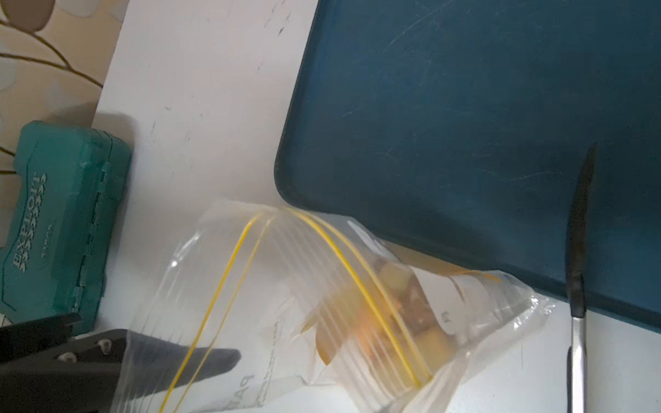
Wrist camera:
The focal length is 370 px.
camera-to-spot at pixel x=560, y=126 distance (metres) = 0.232
the spot at pixel x=530, y=187 camera depth (metres) = 0.236
nearer the camera, the spot at pixel x=436, y=412 or the spot at pixel x=294, y=97 = spot at pixel x=436, y=412
farther from viewpoint the spot at pixel x=274, y=50 vs the spot at pixel x=162, y=62 = spot at pixel x=162, y=62
